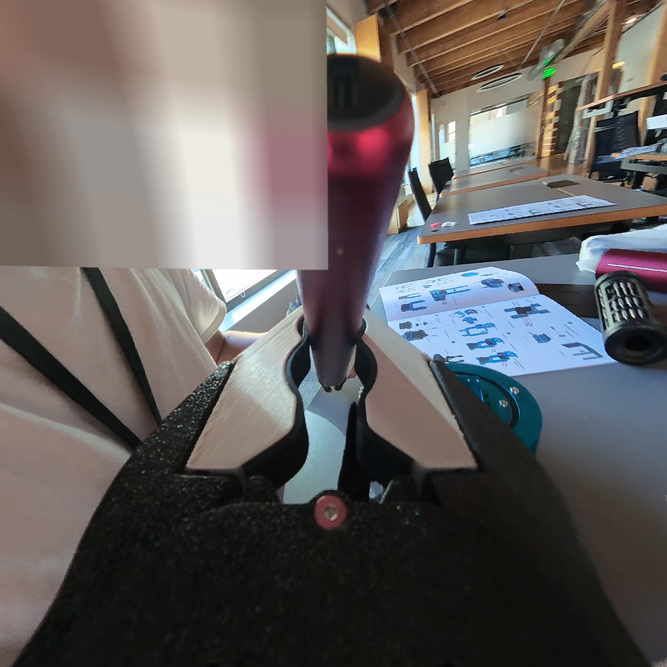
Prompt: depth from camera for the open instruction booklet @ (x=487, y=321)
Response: ~48.8 cm

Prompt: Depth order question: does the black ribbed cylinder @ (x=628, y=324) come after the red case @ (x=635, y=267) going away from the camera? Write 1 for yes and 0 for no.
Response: 0

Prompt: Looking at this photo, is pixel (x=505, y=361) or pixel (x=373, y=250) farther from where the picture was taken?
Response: pixel (x=505, y=361)

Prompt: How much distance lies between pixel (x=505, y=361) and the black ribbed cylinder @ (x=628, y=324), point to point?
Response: ~13.1 cm

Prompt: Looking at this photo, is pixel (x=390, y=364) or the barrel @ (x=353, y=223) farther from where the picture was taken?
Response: pixel (x=390, y=364)

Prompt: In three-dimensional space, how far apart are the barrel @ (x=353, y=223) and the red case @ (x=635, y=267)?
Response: ~64.2 cm

